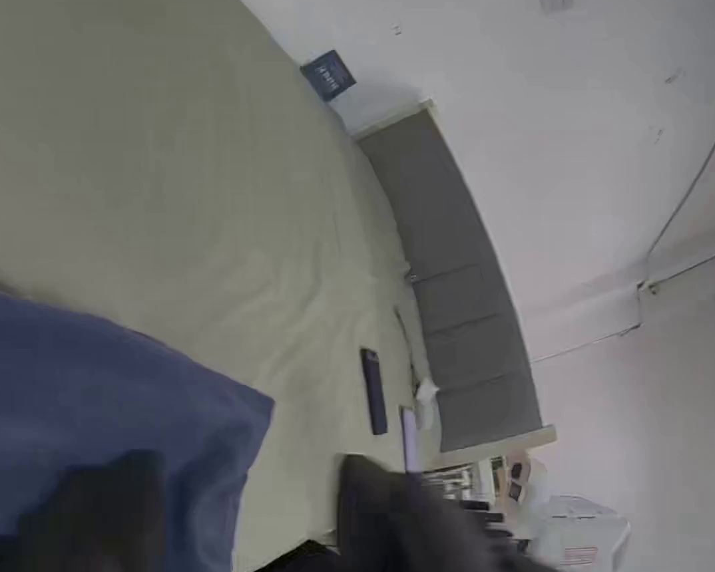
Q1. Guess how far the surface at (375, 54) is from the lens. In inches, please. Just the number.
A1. 45.6

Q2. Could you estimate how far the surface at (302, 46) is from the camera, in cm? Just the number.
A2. 105.3

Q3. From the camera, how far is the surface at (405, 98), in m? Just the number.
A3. 1.372

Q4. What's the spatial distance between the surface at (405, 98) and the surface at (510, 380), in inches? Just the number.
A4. 41.9

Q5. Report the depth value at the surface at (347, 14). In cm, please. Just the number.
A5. 98.8

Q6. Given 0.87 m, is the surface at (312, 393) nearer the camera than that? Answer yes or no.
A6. Yes.

